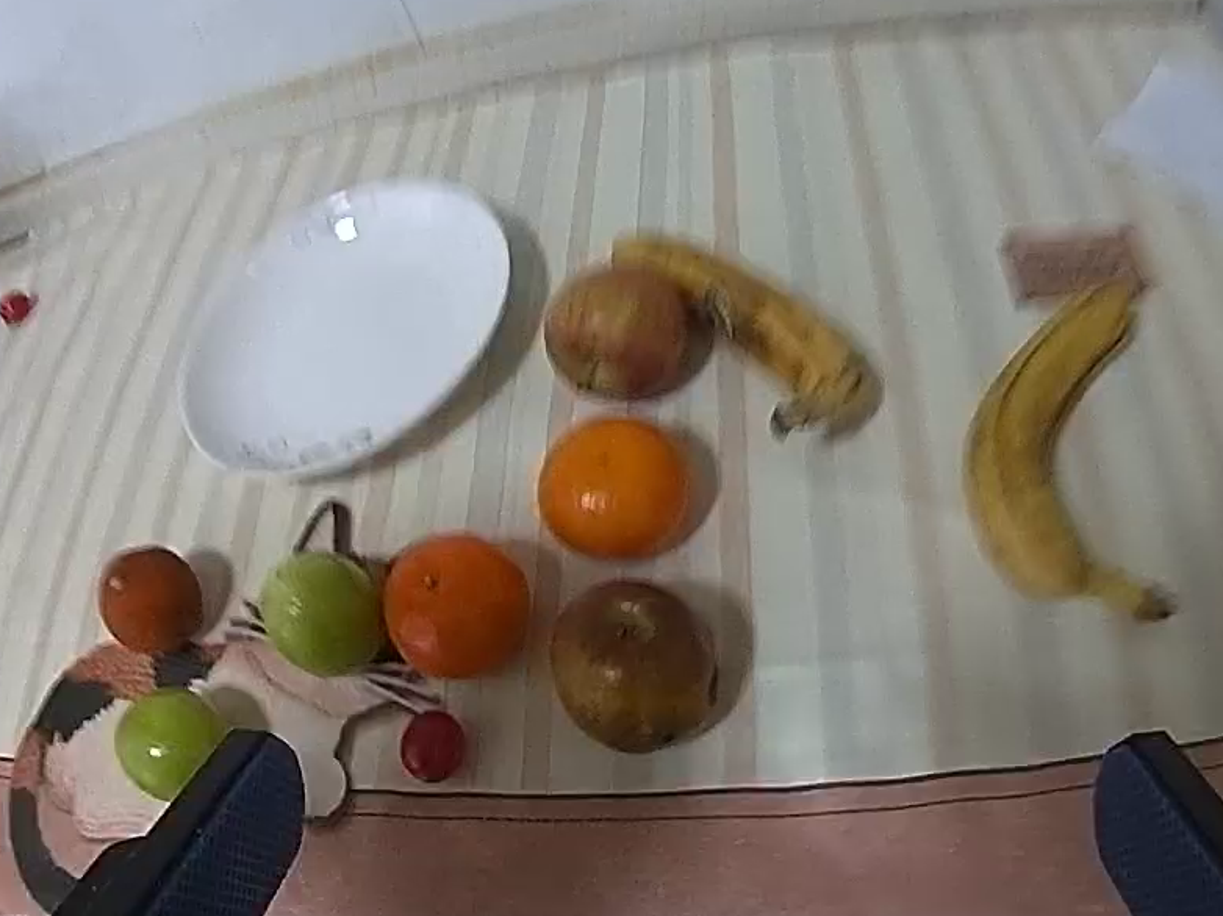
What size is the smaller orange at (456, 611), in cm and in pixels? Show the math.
Actual size ≈ 5.9 cm
Edges: (456, 533), (456, 677)
Apparent size = 677 - 533 = 144 px
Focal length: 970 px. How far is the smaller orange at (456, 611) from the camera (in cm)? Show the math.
Distance from the camera = focal length · actual size / apparent size = 970 · 5.9 / 144 = 39.7 cm
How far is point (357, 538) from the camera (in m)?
0.455
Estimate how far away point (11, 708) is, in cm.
44.3
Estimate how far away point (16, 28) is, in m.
0.544
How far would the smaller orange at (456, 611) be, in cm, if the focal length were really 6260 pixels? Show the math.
Distance from the camera = focal length · actual size / apparent size = 6260 · 5.9 / 144 = 256.5 cm
